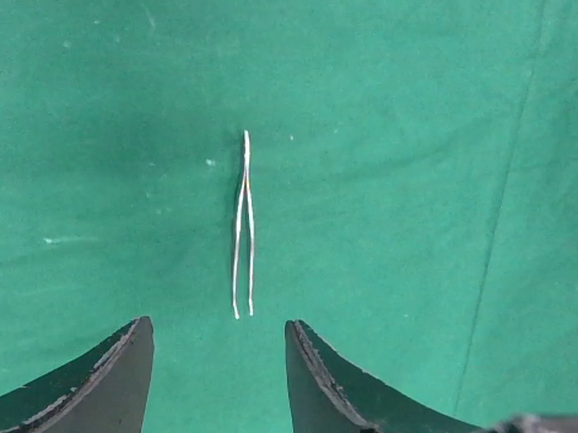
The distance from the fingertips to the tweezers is 4.1 inches.
